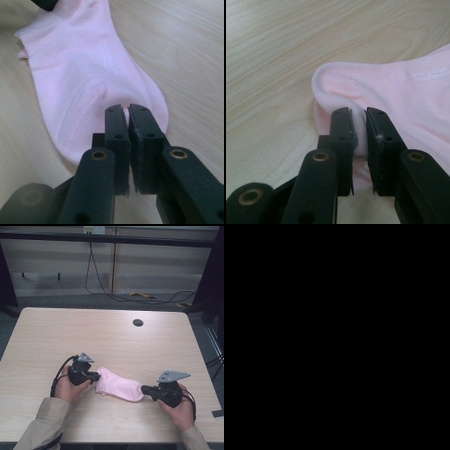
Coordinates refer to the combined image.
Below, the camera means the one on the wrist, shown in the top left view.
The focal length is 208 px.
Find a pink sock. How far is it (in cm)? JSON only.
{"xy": [82, 67], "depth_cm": 16.7}
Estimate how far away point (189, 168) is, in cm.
6.2
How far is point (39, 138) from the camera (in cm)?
14.3
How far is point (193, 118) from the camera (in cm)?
13.9
